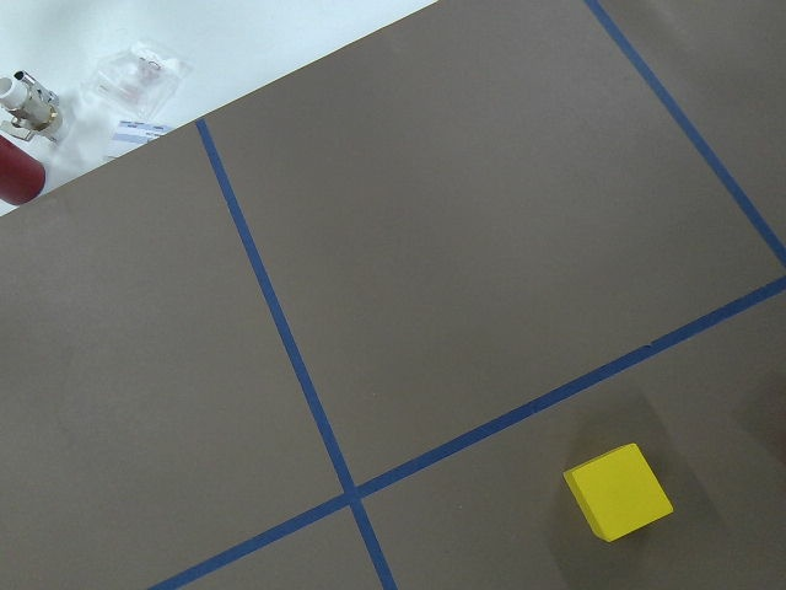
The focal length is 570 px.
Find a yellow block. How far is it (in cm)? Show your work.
Pixel: (620, 497)
Edge pixels: (582, 510), (652, 474)
Span in pixels = sqrt((652 - 582)**2 + (510 - 474)**2) = 79 px
Physical span ~ 5.4 cm
Distance = focal length * physical span / span in pixels = 570 * 5.4 / 79 = 39.0 cm
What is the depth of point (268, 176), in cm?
55.8
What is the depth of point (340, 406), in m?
0.49
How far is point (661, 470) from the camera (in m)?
0.44
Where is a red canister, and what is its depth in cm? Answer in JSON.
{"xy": [22, 175], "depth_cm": 67.0}
